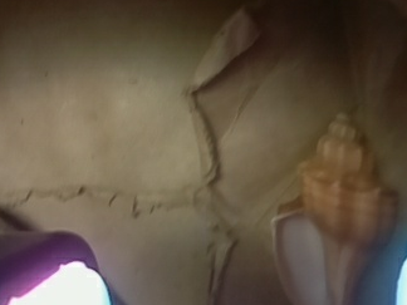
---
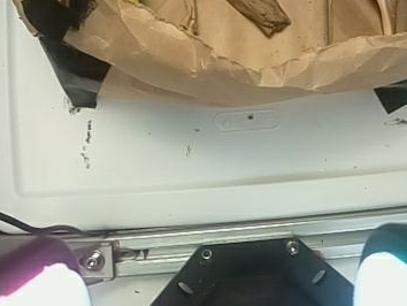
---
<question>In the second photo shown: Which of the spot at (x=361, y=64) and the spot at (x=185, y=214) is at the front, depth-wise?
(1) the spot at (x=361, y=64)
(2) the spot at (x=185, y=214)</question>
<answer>1</answer>
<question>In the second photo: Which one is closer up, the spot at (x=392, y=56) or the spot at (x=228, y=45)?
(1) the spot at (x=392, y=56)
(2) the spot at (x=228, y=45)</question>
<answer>1</answer>
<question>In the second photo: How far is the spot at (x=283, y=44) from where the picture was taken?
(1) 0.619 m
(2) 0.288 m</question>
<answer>2</answer>
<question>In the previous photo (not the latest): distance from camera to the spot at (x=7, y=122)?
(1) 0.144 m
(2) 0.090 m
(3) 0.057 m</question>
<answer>1</answer>
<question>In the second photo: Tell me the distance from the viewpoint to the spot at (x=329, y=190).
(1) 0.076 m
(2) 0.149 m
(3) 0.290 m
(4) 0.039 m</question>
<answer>3</answer>
